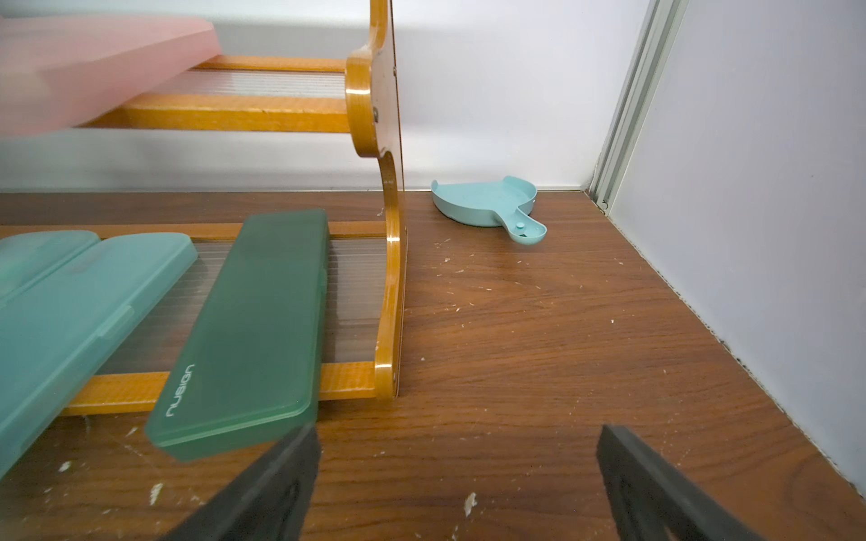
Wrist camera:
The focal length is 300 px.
If the fingertips moved straight toward the teal case located at [109, 303] and could travel 55 centimeters, would they fall short of it? Reply YES or NO.
NO.
Toward which side of the picture must the dark green case located at [241, 386] be pushed to come into line with the gripper?
Right.
To place the dark green case located at [241, 386] at the teal case located at [109, 303], would a person move it down or up in the picture?
Up.
